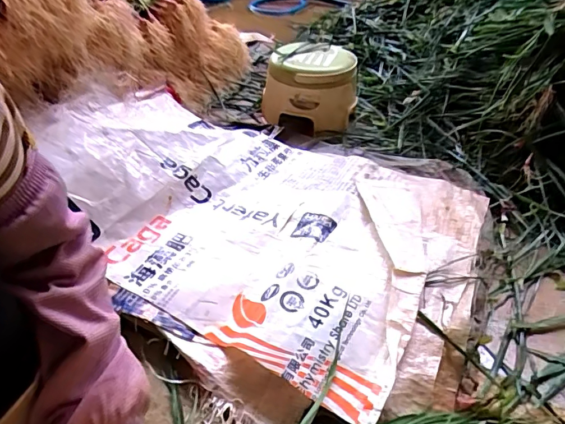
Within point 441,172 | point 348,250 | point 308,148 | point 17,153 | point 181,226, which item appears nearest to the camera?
point 17,153

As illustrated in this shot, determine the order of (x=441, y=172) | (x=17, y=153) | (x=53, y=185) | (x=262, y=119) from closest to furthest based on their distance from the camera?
(x=17, y=153)
(x=53, y=185)
(x=441, y=172)
(x=262, y=119)

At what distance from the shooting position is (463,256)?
807 mm

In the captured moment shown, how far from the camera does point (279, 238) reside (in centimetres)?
81.6

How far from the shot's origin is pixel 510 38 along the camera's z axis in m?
1.219

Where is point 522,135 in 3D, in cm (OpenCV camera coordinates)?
(58.7, -18.7, 108.0)

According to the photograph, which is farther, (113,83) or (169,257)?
(113,83)

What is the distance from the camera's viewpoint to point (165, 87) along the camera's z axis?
1236 millimetres

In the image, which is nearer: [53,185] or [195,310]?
[53,185]

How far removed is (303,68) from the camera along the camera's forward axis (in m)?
1.152

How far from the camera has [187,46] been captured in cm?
134.5

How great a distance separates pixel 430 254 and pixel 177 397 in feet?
1.609

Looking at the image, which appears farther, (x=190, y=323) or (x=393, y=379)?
(x=190, y=323)

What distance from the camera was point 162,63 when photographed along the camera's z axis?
125.4cm

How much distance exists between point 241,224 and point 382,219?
0.274 m

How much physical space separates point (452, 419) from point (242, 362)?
0.302 meters

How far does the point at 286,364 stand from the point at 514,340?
0.408m

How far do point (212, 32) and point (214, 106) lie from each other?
257mm

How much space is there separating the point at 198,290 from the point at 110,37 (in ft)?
2.361

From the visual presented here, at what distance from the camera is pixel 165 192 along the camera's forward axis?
91.5 centimetres

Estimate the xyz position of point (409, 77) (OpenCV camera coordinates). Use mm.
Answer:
(409, -435, 1425)

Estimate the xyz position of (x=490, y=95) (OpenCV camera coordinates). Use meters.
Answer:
(0.558, -0.314, 1.187)

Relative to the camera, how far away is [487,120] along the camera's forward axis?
115.0 cm
